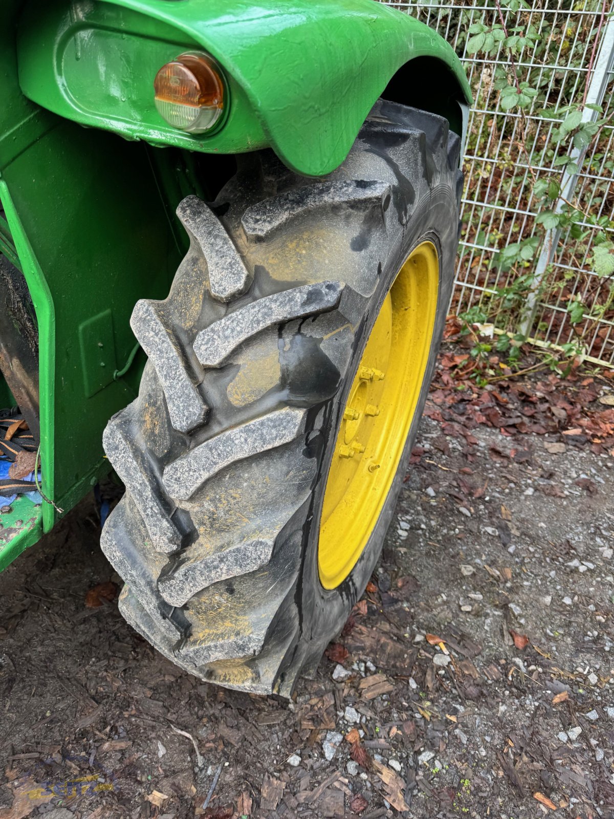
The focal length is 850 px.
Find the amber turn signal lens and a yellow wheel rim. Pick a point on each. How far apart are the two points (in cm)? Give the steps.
Amber turn signal lens: at (190, 92), depth ≈ 96.0 cm
Yellow wheel rim: at (379, 416), depth ≈ 185.8 cm
Gap across the image ≈ 47.1 cm
Depth gap = 185.8 - 96.0 = 89.8 cm
Total distance = sqrt(gap across the image^2 + depth gap^2) = sqrt(47.1^2 + 89.8^2) = 101.4 cm
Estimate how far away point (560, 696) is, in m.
1.65
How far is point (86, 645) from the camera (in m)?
1.63
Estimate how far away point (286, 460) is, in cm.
115.9
